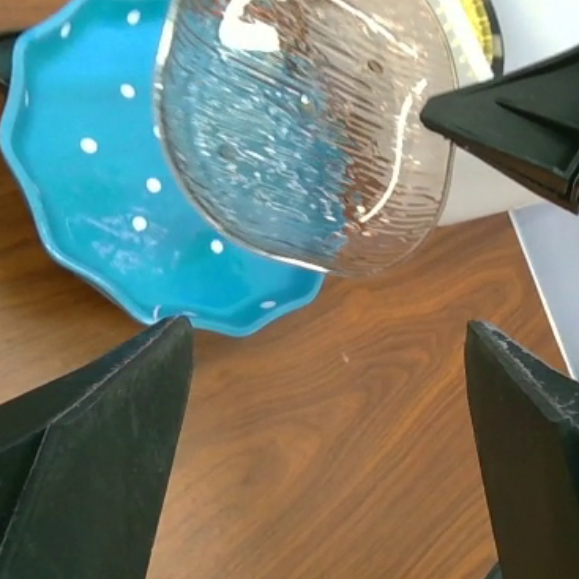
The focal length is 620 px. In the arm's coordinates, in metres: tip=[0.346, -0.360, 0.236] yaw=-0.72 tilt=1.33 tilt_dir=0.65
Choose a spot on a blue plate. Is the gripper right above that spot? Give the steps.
Blue plate: at (115, 216)
Where the gripper would land: (52, 420)
Gap right in the picture ≈ -0.004 m
Gap up in the picture ≈ 0.090 m
Picture right, in the arm's axes = (cos(yaw), sin(yaw)) = (cos(-0.72), sin(-0.72)) = (0.752, -0.659)
Picture up, in the arm's axes = (-sin(yaw), cos(yaw)) = (0.659, 0.752)
Move = gap right * picture right + gap up * picture up = -0.004 * (0.752, -0.659) + 0.090 * (0.659, 0.752) = (0.056, 0.070) m
Goal = tip + move = (0.346, -0.360) + (0.056, 0.070) = (0.402, -0.290) m
Distance to move = sqrt(0.056^2 + 0.070^2) = 0.090 m
Lined up (within 0.02 m)? 0.090 >= 0.02, so no
